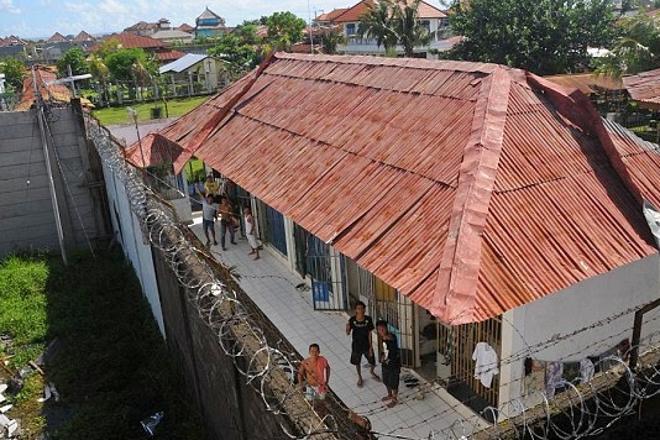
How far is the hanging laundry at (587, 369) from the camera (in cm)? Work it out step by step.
Endpoints: (585, 357), (588, 381)
Actual size ≈ 32.7 cm
Size in pixels = √((588 - 585)² + (381 - 357)²) = 24 px
Focal length ≈ 620 px
Depth = focal length · actual size / size in pixels = 620 · 32.7 / 24 = 844.8 cm
